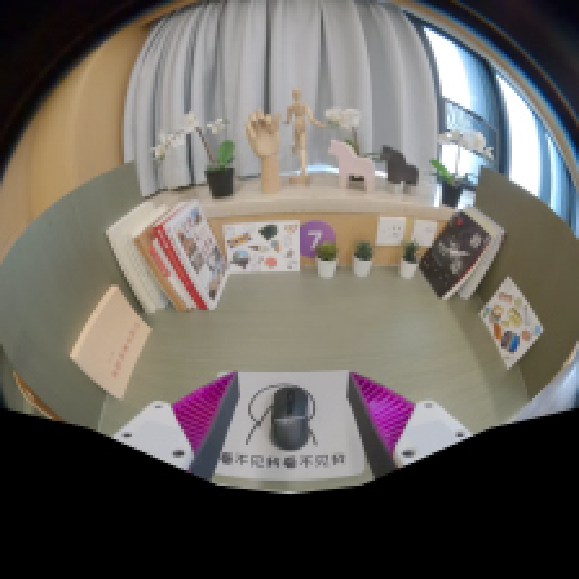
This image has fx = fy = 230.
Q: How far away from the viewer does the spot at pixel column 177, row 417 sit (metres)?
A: About 0.087 metres.
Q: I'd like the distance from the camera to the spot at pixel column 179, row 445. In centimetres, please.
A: 6.6 centimetres from the camera.
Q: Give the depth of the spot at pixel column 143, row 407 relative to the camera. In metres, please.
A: Around 0.326 metres.
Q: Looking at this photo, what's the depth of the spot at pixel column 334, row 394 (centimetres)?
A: Roughly 35.9 centimetres from the viewpoint.
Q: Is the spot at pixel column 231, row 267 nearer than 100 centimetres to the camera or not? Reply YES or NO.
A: YES
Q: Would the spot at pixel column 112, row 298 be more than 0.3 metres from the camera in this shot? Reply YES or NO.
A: YES
